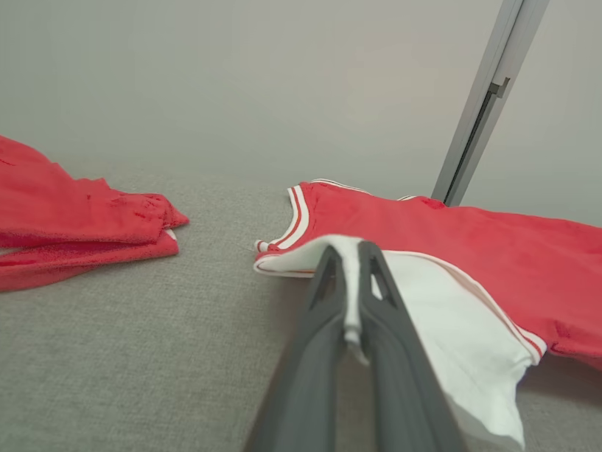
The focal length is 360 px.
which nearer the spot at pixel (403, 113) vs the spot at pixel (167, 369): The spot at pixel (167, 369)
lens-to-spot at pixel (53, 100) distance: 28in
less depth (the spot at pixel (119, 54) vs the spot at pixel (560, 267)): The spot at pixel (560, 267)
